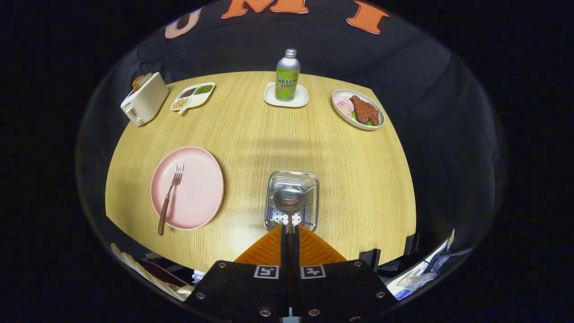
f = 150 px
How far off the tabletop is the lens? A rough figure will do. 29cm
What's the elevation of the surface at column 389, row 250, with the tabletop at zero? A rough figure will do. 0cm
